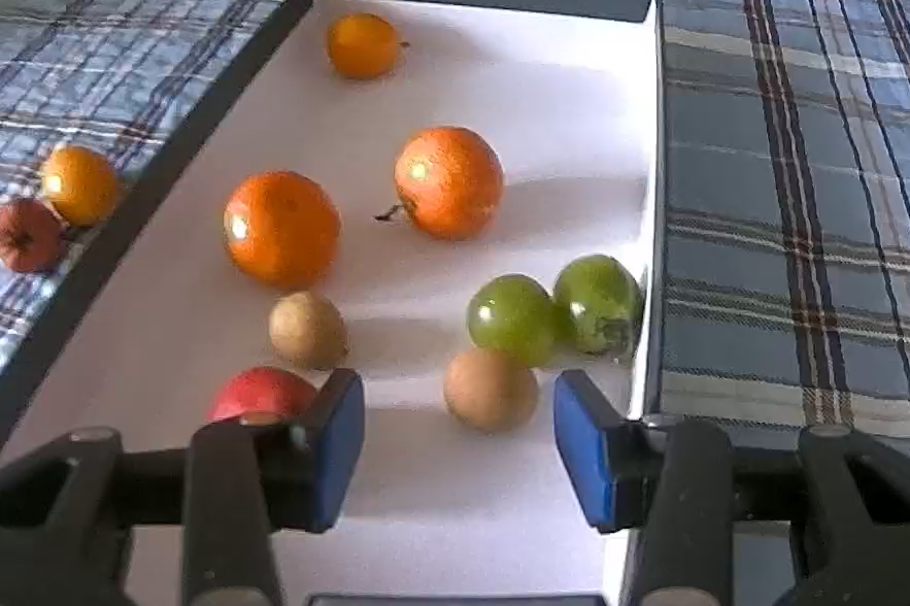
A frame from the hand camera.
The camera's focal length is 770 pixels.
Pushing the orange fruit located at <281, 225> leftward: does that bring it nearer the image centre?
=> no
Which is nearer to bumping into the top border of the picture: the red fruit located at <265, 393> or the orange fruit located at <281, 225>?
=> the orange fruit
